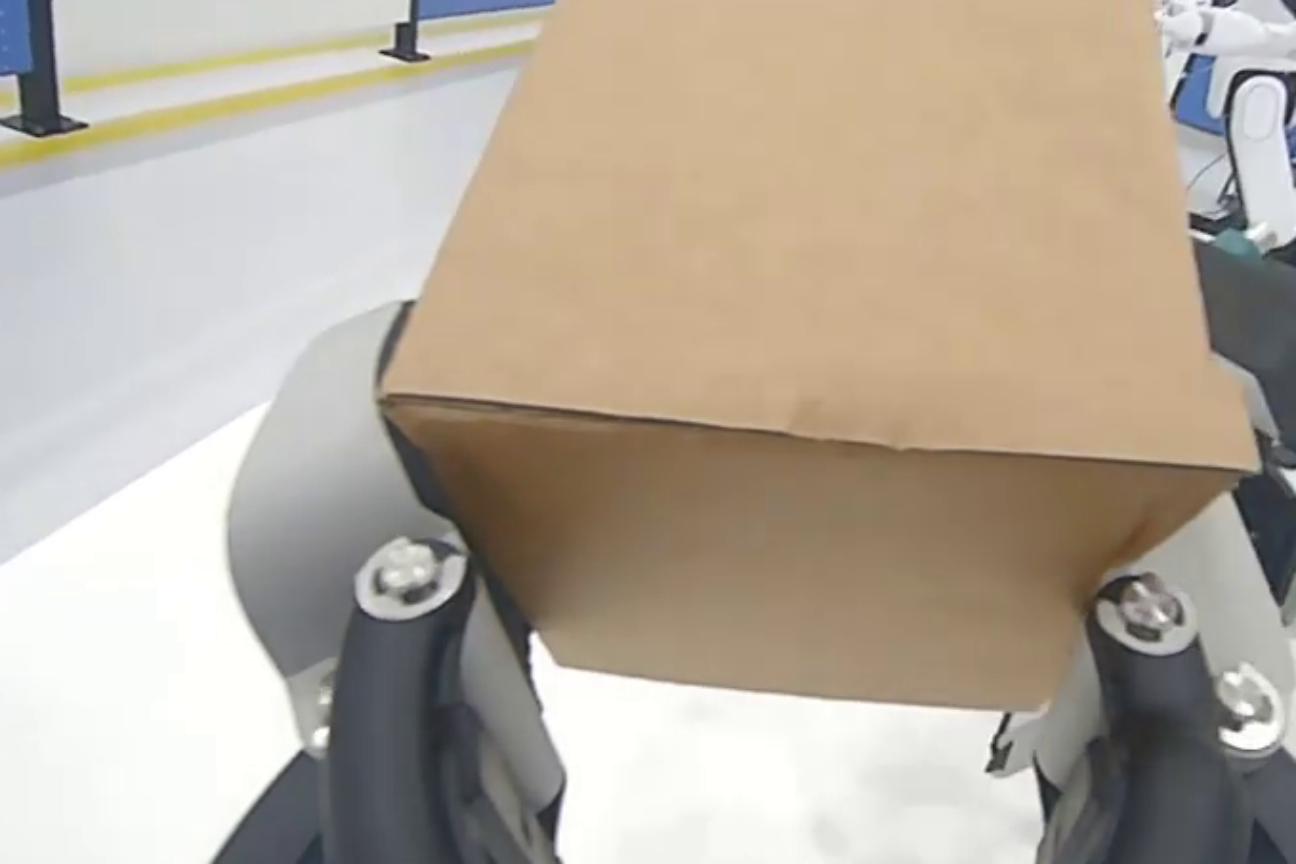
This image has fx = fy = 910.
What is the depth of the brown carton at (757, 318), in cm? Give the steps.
Physical size ≈ 7.5 cm
Edge pixels: (417, 310), (1203, 330)
Apparent size = √((1203 - 417)² + (330 - 310)²) = 786 px
Depth = focal length · physical size / apparent size = 910 · 7.5 / 786 = 8.7 cm
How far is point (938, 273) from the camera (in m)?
0.090
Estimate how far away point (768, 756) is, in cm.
38.6
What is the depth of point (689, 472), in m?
0.085
